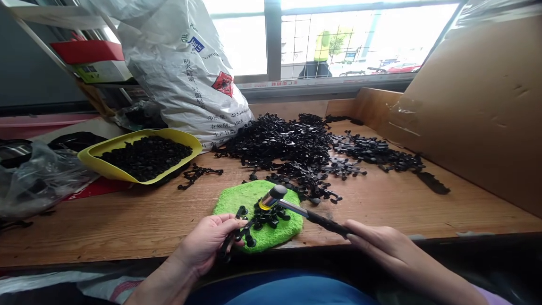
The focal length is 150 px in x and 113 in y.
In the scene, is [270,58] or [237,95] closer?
[237,95]

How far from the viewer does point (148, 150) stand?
0.476 meters

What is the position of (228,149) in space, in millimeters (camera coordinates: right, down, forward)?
(-164, -15, 562)

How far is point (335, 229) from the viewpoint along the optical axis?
0.729 ft

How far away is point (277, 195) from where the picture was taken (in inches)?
8.46

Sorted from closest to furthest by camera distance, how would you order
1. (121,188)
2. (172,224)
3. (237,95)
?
(172,224), (121,188), (237,95)

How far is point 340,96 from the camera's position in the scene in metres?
0.869

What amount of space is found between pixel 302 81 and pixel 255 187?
0.753 metres

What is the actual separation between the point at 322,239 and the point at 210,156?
465 millimetres

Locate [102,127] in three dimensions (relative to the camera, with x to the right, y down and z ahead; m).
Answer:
(-0.690, -0.135, 0.569)

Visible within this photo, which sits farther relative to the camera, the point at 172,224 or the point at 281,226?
the point at 172,224

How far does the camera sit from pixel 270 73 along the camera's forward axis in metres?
0.755

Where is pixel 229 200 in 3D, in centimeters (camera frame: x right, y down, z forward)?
(-9.4, 14.5, 32.5)

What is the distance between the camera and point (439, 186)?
386mm

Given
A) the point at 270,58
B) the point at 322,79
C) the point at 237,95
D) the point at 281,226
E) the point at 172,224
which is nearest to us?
the point at 281,226

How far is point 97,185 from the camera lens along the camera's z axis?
414 millimetres

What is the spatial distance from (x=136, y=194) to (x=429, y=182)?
0.783 meters

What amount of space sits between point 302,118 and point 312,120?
6.0 centimetres

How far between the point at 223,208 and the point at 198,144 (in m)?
0.312

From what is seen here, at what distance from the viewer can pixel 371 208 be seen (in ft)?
1.087

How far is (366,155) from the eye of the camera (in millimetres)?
493

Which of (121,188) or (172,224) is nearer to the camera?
(172,224)

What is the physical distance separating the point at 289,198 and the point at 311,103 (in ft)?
2.538
